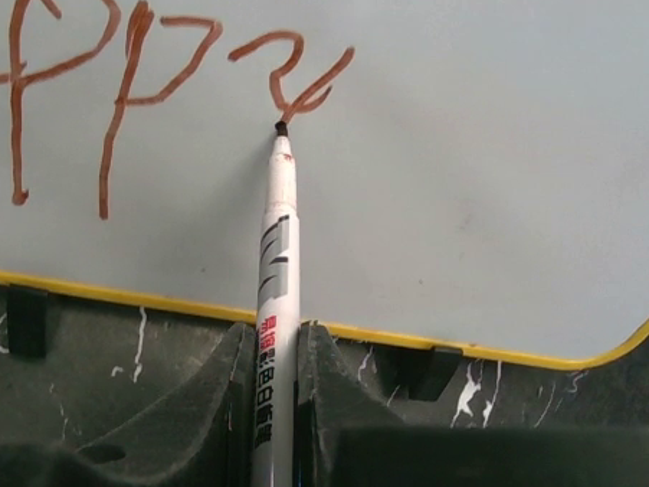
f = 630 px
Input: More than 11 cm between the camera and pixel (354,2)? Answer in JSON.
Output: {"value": true}
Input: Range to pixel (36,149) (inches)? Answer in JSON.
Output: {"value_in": 7.2}
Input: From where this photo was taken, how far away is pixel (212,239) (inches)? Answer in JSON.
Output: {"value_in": 8.3}
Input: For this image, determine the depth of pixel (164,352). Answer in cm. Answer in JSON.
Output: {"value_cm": 25.0}
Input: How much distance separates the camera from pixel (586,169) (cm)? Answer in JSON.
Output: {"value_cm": 20.6}
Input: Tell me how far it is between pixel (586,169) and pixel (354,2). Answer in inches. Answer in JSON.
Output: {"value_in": 3.8}
